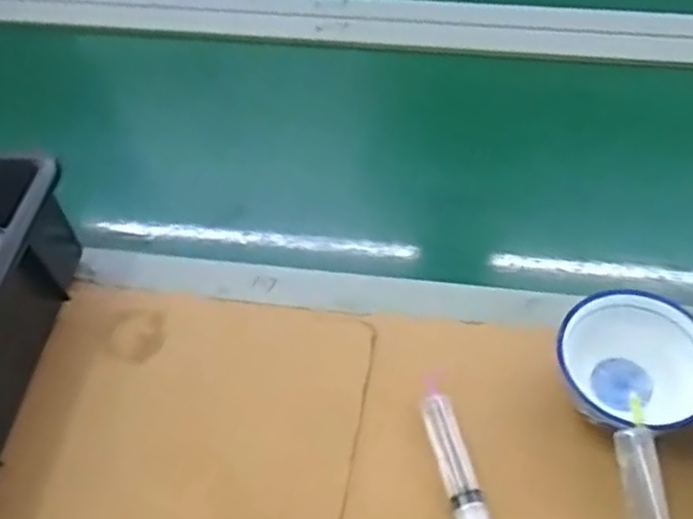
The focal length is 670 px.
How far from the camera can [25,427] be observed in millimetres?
463

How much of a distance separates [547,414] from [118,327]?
0.324 meters

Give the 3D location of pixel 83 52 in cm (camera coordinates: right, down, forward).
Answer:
(-42.9, -33.5, 115.8)

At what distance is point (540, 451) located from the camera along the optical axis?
0.438 metres

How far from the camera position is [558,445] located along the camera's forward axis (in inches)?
17.18

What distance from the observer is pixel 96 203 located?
1352 millimetres

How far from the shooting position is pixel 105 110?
1251 mm

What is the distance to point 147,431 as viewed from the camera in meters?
0.461

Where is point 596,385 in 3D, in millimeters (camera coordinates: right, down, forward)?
(172, 87, 442)

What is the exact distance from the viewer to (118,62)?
1.218 metres

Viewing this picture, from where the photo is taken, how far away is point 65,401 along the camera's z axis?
0.474 m

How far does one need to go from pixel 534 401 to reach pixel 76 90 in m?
1.017

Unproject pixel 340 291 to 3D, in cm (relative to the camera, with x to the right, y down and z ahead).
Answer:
(-0.3, 2.7, 53.5)

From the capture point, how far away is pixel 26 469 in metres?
0.445
